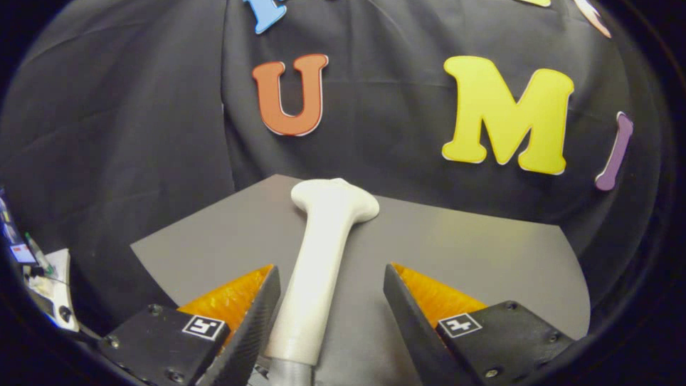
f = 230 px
Say which is more distant from the camera: pixel (435, 322) or pixel (315, 50).
(1) pixel (315, 50)
(2) pixel (435, 322)
1
Which is farther away in this picture, pixel (284, 203) or pixel (365, 333)?
(1) pixel (284, 203)
(2) pixel (365, 333)
1
What distance separates pixel (527, 203) from the camera?
(1) 235 mm
(2) 492 mm
(3) 340 mm
2
How far away does pixel (239, 145) sit from the point where this was shot?
(1) 772 mm
(2) 282 mm
(3) 467 mm
(4) 171 mm
1
